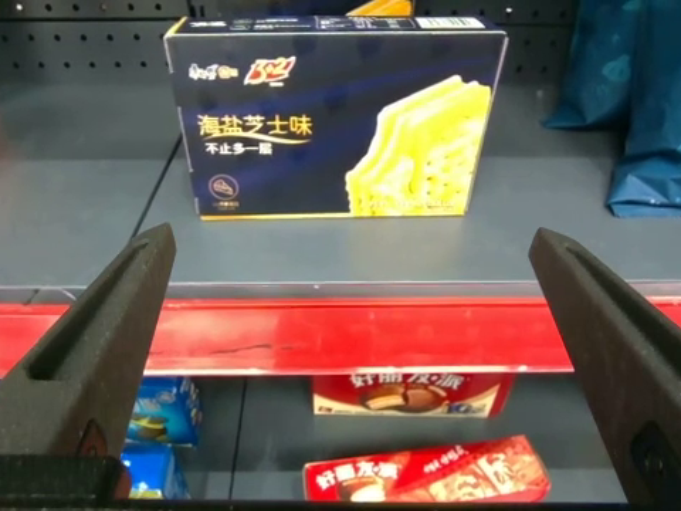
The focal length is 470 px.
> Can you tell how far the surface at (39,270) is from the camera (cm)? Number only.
28.4
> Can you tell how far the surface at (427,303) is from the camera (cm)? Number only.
29.2
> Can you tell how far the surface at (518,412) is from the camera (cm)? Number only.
76.5
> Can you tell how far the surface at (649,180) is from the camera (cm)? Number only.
35.7
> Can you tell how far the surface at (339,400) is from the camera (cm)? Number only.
74.8
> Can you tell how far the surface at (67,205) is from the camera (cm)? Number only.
33.9
